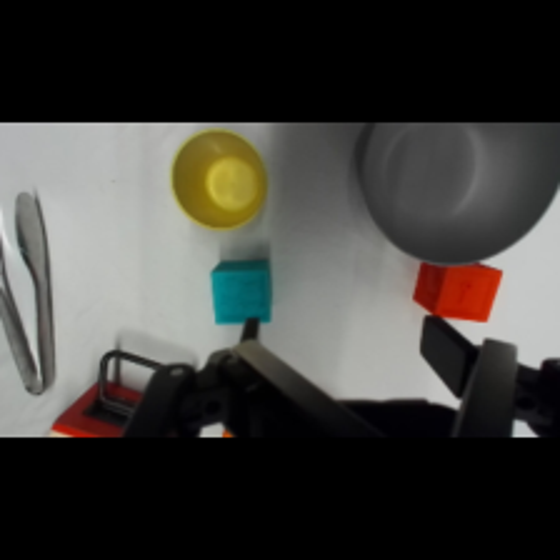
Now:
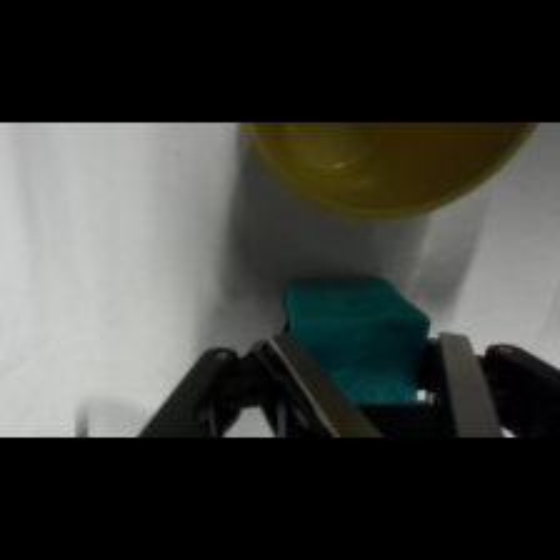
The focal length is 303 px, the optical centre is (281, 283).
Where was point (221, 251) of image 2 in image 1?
[187, 248]
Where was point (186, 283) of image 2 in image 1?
[170, 265]
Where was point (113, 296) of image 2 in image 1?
[135, 272]
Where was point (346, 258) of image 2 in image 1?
[247, 250]
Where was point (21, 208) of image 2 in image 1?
[94, 231]
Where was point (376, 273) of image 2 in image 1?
[262, 257]
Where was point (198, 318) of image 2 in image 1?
[177, 283]
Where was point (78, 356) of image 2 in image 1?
[117, 305]
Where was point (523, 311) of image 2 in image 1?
[340, 274]
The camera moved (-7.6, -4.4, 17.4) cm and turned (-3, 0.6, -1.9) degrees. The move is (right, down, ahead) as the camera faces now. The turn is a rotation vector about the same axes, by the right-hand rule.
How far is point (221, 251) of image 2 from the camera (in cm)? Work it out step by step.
Same point in image 1: (187, 248)
Lens distortion: small
With the camera's turn undone = (187, 248) rotated by (3, -0.6, 1.9) degrees = (184, 228)
Disparity in x = 184 - 221 = -37 px
Pixels from centre = 184 - 281 = -97 px
Depth = (focal length * move right - pixels from centre * move ahead) / disparity = (303 * (-7.6) - (-97) * 17.4) / (-37) = (-2302.8 - (-1687.8)) / (-37) = -615 / (-37) = 16.6 cm
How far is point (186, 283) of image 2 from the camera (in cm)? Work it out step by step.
Same point in image 1: (170, 265)
Lens distortion: small
With the camera's turn undone = (170, 265) rotated by (3, -0.6, 1.9) degrees = (167, 245)
Disparity in y = 245 - 283 = -38 px
Pixels from centre = 245 - 283 = -38 px
Depth = (focal length * move down - pixels from centre * move ahead) / disparity = (303 * (-4.4) - (-38) * 17.4) / (-38) = (-1333.2 - (-661.2)) / (-38) = -672 / (-38) = 17.7 cm
